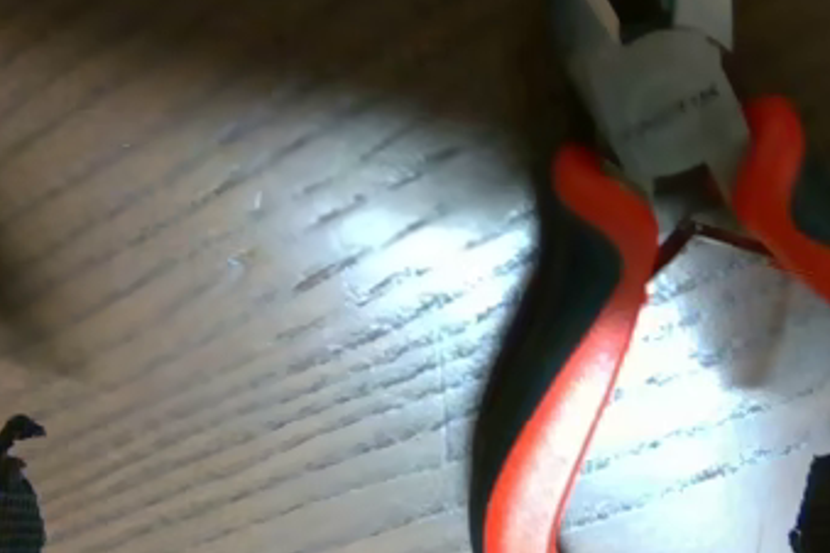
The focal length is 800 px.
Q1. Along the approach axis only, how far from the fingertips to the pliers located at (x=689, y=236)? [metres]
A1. 0.013 metres

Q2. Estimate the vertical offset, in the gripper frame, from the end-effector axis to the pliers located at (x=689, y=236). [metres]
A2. Up 0.032 metres

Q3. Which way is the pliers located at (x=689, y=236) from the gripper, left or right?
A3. Right

